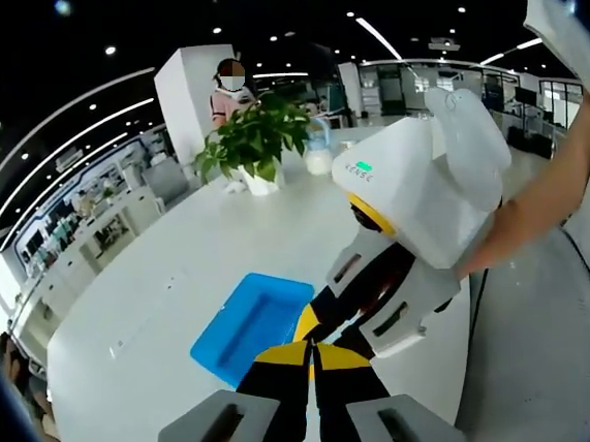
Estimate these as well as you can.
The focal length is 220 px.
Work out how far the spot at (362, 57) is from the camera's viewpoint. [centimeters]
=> 430.0
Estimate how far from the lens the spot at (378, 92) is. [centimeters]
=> 458.5
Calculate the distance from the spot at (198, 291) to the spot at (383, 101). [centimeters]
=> 591.7
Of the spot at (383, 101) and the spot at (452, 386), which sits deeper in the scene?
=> spot at (383, 101)
